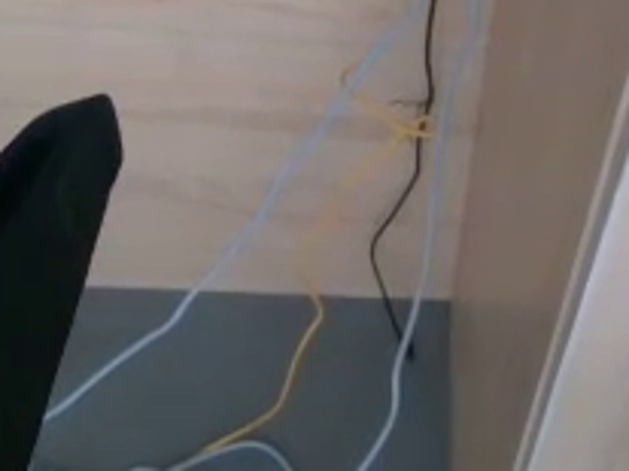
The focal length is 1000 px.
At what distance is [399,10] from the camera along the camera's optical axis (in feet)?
3.155

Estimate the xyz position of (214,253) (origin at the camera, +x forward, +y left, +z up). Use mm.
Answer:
(1273, 117, -22)

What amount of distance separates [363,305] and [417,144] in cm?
28.0

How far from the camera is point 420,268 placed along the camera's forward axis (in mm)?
1252

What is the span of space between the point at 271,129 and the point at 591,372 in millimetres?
613

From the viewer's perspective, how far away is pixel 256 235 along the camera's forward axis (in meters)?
1.239

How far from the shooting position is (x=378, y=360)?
124.9cm

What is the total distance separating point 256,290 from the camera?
52.00 inches

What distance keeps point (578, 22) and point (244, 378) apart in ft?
2.696

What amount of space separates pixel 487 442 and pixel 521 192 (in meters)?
0.240

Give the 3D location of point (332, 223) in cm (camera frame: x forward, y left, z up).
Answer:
(120.5, -2.5, 1.4)

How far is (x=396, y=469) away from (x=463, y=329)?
0.221 metres

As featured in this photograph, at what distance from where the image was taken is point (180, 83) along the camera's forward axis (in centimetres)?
107.0

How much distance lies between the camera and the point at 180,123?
111.3 centimetres

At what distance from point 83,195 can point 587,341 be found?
443 millimetres

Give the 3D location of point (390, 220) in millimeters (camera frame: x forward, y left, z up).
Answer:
(1193, -92, 17)

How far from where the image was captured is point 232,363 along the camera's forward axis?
1.261m

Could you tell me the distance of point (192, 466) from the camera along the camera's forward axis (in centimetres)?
119.0
